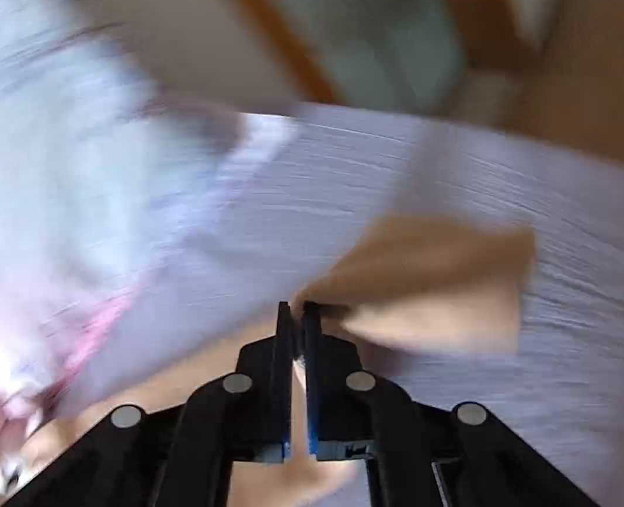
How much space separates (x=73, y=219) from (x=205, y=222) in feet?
0.41

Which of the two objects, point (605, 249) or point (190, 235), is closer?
point (605, 249)

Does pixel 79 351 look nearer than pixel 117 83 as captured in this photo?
No

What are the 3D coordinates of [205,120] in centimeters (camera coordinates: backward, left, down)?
(-27.7, 9.0, -11.1)

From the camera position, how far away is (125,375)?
31.0cm

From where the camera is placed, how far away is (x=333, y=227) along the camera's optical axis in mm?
269

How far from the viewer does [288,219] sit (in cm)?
30.3

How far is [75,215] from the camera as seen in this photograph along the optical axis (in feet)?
0.77

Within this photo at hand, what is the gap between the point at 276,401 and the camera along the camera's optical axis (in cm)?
8.0

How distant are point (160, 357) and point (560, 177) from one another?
0.34m

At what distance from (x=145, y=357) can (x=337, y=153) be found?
266 mm

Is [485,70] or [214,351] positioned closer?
[214,351]

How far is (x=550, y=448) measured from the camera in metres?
0.12

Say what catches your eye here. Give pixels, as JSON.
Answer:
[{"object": "tan sleeve", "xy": [439, 294]}]

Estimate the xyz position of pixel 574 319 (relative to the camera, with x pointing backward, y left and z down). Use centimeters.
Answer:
(-14.1, -13.1, 3.6)

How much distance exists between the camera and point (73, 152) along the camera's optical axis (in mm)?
216

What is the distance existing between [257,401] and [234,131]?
0.28 m

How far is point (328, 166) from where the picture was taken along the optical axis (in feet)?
1.02
